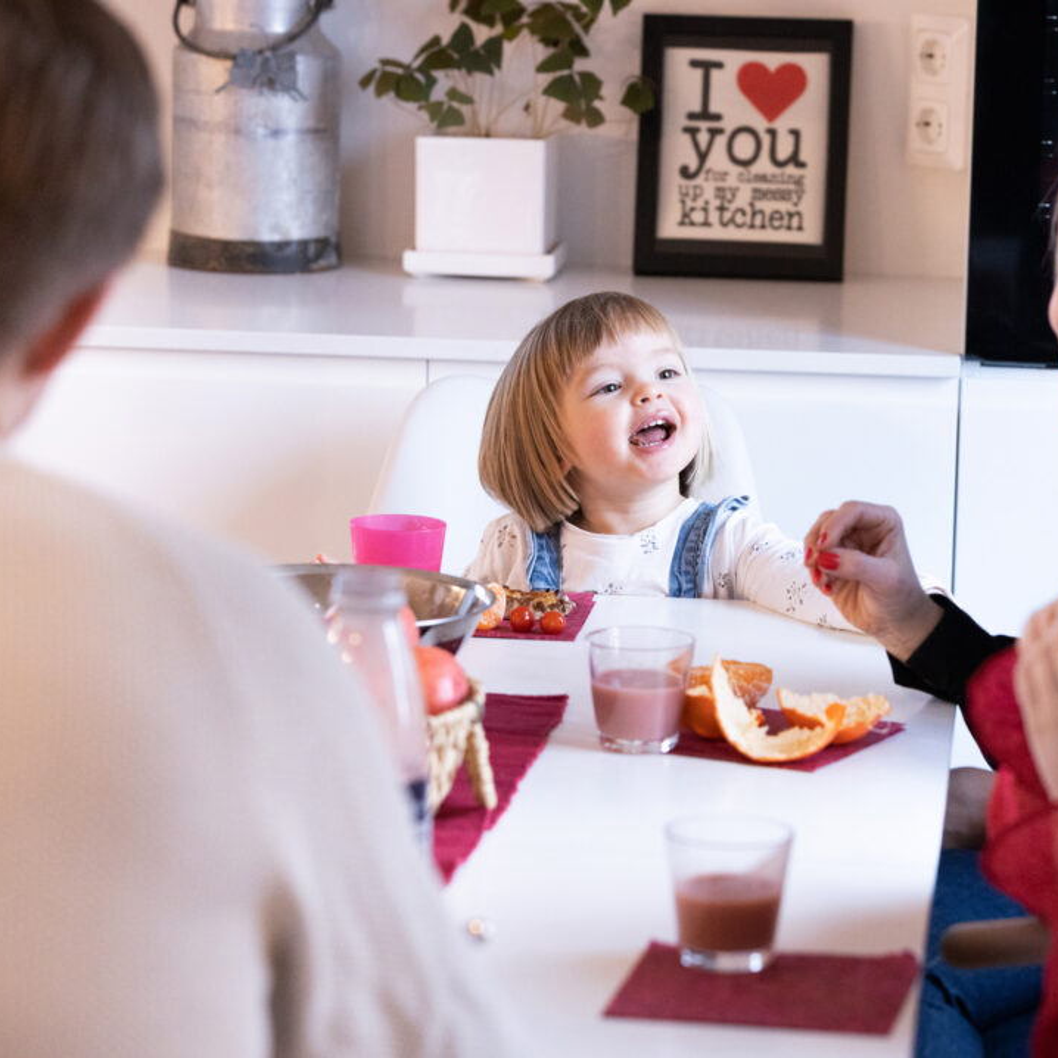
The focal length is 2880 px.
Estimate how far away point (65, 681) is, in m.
1.275
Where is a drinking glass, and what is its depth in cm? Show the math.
Location: (728, 889)
Edge pixels: (727, 973), (730, 815)
Apparent span = √((730 - 727)² + (973 - 815)²) = 158 px
Real span ≈ 8.7 cm
Depth = focal length × real span / apparent span = 2880 × 8.7 / 158 = 158.6 cm
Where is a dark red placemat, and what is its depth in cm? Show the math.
Location: (771, 992)
Edge pixels: (615, 995), (906, 992)
Apparent span = √((906 - 615)² + (995 - 992)²) = 291 px
Real span ≈ 16.0 cm
Depth = focal length × real span / apparent span = 2880 × 16.0 / 291 = 158.4 cm
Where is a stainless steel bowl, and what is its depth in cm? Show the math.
Location: (423, 596)
Edge pixels: (273, 568), (479, 613)
Apparent span = √((479 - 273)² + (613 - 568)²) = 211 px
Real span ≈ 15.8 cm
Depth = focal length × real span / apparent span = 2880 × 15.8 / 211 = 215.7 cm
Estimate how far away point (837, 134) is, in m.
3.537
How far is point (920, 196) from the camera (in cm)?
364.0
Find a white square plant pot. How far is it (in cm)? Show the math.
Location: (487, 208)
Edge pixels: (416, 192), (553, 223)
Apparent span = √((553 - 416)² + (223 - 192)²) = 140 px
Real span ≈ 16.7 cm
Depth = focal length × real span / apparent span = 2880 × 16.7 / 140 = 343.5 cm
